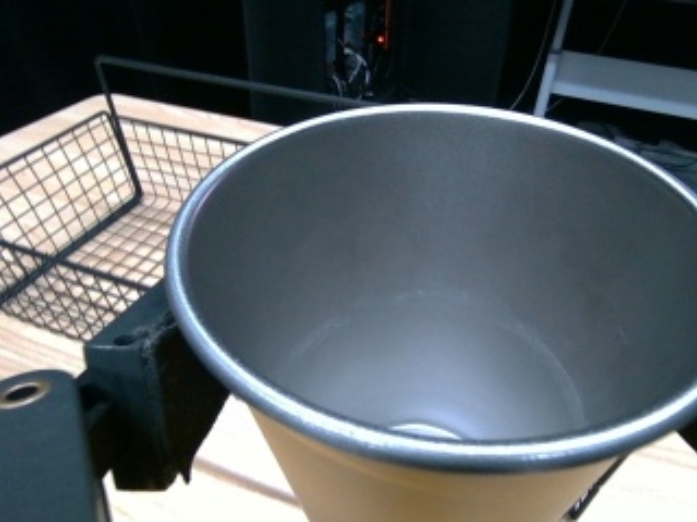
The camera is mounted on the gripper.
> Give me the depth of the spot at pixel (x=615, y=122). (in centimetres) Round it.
185 cm.
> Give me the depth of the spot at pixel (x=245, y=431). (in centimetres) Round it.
25 cm.
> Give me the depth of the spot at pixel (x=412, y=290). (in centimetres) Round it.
13 cm.
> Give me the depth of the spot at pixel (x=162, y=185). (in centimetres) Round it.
44 cm.
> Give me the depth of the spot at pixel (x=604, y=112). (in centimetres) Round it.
185 cm.
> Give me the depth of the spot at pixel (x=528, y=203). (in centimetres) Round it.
10 cm.
